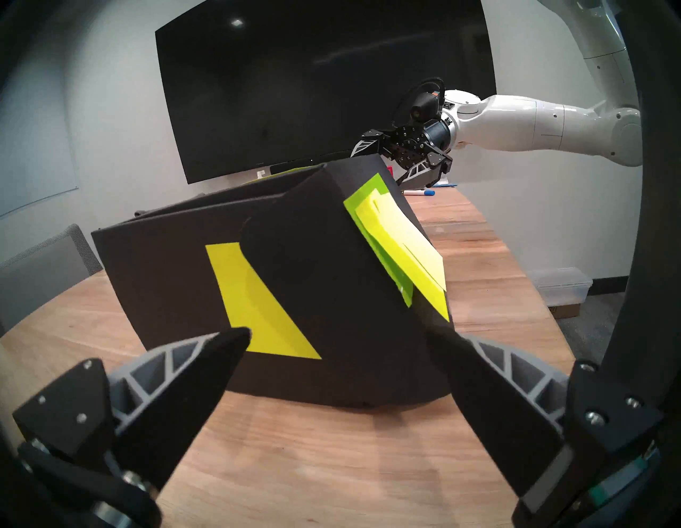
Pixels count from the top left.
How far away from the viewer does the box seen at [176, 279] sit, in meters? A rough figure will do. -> 0.17 meters.
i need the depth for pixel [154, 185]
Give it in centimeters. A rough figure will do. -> 165 centimeters.
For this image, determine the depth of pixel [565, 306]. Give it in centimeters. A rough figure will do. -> 118 centimeters.
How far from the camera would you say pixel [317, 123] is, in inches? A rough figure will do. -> 46 inches.
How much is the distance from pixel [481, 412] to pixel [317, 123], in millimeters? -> 1304 millimeters.
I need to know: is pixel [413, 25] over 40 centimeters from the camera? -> Yes.
